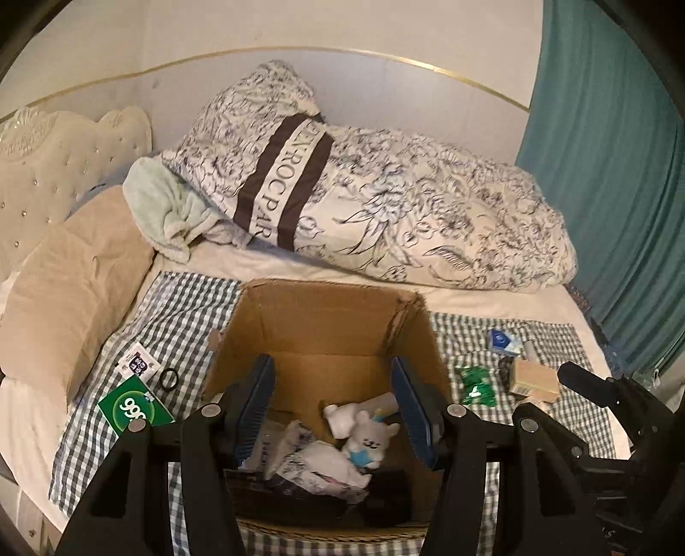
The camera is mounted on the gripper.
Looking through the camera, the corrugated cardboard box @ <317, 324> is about 36cm away.
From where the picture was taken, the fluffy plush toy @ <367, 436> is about 27cm away.
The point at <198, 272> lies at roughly 54cm from the camera.
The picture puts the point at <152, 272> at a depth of 50cm.
